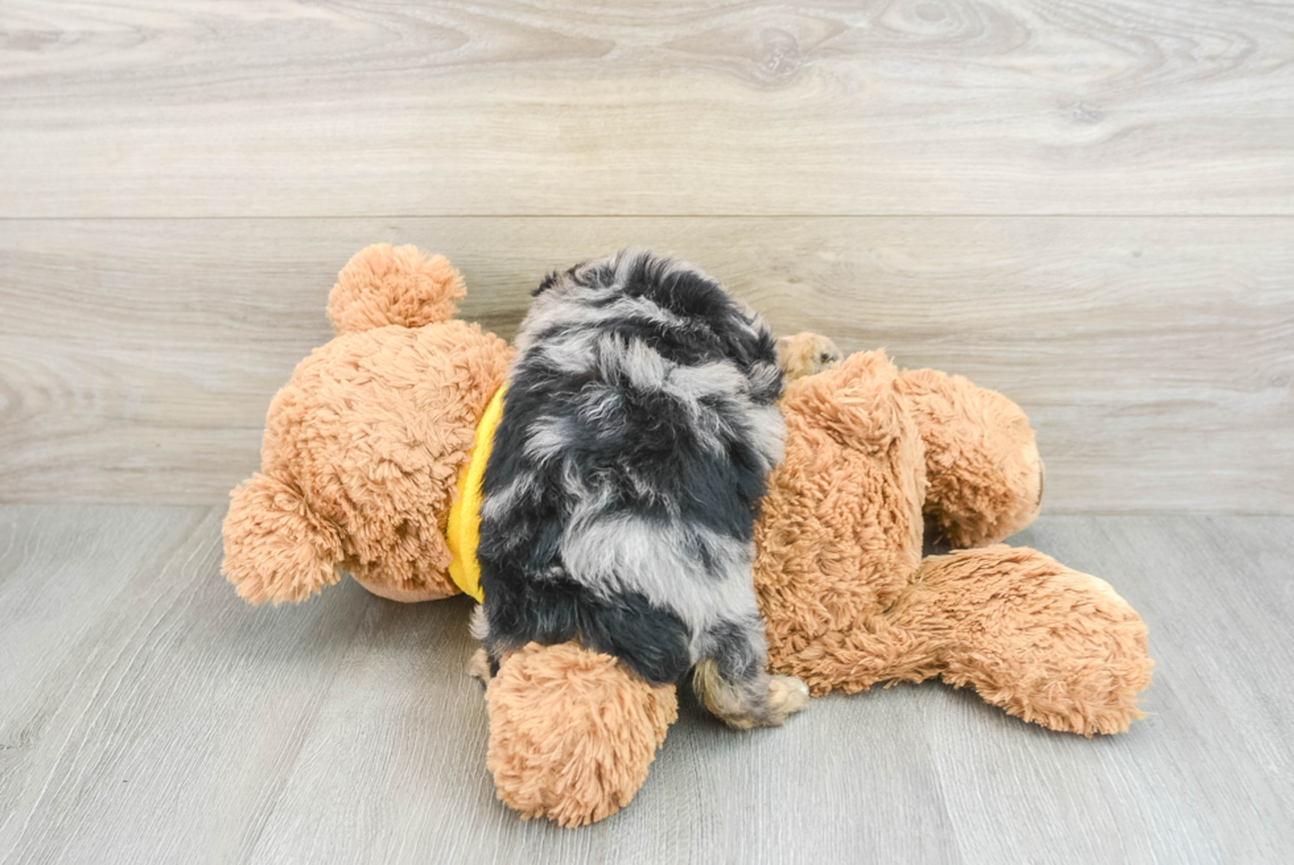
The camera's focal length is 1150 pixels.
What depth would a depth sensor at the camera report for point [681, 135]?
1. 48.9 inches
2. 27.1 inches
2.
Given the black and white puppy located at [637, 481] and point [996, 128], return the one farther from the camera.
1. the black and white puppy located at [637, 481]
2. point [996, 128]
2.
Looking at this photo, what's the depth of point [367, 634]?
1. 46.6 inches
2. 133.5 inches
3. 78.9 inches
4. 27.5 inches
4.
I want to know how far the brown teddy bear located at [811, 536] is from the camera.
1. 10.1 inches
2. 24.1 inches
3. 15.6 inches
2.
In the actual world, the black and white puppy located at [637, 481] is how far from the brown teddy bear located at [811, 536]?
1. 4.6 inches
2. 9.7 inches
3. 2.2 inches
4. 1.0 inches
1.
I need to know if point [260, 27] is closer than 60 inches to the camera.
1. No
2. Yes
2.
